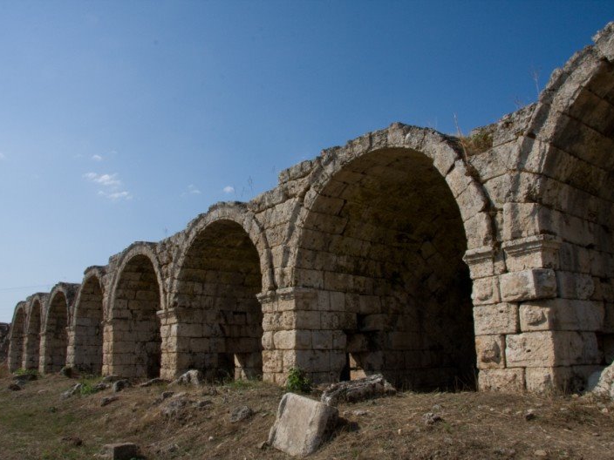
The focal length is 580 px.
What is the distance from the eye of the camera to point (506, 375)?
5.78 m

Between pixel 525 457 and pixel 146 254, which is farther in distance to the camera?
pixel 146 254

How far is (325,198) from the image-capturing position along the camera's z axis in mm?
8589

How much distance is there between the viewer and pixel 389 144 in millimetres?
7531

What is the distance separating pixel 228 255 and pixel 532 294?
755 centimetres

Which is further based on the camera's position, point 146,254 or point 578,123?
point 146,254

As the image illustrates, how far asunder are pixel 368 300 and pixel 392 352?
3.19 feet

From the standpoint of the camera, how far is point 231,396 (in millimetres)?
7919

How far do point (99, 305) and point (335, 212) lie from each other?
11.8m

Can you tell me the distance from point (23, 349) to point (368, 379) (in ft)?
67.2

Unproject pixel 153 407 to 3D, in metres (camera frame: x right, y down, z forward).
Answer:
(-2.23, 2.58, 8.35)

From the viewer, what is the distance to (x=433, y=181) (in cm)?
869

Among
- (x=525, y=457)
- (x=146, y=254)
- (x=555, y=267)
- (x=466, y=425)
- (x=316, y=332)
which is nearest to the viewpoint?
(x=525, y=457)

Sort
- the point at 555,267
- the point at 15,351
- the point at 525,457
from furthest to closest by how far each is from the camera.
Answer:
the point at 15,351 > the point at 555,267 > the point at 525,457

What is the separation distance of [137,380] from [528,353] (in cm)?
976

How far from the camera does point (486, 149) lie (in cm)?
657

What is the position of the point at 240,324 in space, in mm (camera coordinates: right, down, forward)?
(-1445, 2048, 12454)

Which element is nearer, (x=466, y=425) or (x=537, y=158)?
(x=466, y=425)

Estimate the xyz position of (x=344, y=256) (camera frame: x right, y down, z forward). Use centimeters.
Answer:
(59, 42, 913)

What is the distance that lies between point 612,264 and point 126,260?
11352mm

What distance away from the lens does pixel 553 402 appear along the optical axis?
518 cm

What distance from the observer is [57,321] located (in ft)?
67.8

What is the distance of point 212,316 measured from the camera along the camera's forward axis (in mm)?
12073
